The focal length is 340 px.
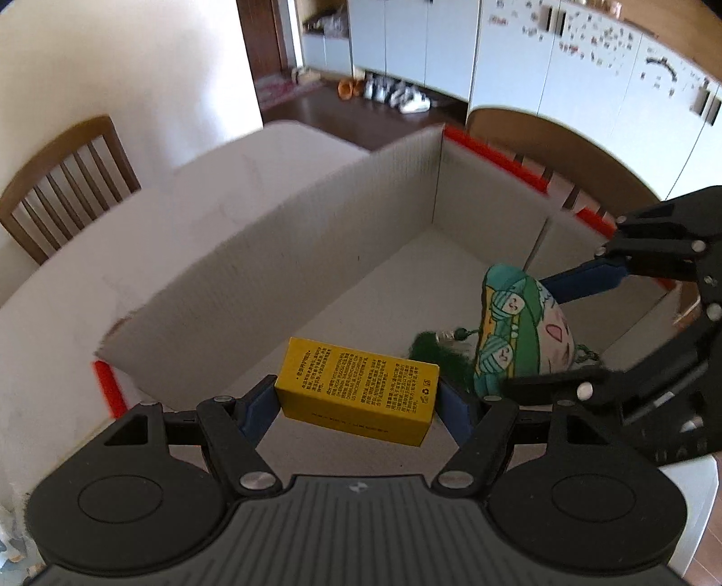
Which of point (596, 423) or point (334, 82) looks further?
point (334, 82)

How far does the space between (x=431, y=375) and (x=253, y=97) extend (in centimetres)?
126.5

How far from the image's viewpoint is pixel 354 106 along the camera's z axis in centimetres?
204.0

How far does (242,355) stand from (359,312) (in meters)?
0.095

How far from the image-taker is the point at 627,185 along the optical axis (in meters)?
0.341

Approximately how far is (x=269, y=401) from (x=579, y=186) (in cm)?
50.9

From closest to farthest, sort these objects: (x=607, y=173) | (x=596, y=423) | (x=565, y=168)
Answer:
(x=596, y=423), (x=607, y=173), (x=565, y=168)

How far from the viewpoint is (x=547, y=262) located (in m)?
0.223

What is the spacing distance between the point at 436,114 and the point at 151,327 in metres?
2.235

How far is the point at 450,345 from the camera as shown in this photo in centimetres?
21.6

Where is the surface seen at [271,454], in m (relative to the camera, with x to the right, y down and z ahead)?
(-0.058, 0.103, 0.204)

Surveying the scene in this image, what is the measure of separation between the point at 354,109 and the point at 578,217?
2212 millimetres

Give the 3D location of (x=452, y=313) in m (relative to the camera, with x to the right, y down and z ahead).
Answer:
(0.074, 0.011, 0.258)

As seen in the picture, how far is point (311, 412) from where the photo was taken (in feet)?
0.447

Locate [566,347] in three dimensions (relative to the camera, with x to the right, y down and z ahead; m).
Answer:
(0.106, 0.024, 0.148)

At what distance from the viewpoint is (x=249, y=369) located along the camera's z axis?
0.776 ft

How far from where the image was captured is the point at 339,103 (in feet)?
6.820

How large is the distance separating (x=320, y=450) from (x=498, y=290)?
0.486 feet

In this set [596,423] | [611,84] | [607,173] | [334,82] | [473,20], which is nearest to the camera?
[596,423]

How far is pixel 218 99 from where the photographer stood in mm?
951

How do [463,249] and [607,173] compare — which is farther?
[607,173]

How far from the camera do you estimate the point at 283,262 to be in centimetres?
20.2

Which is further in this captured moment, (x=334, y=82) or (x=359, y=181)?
(x=334, y=82)
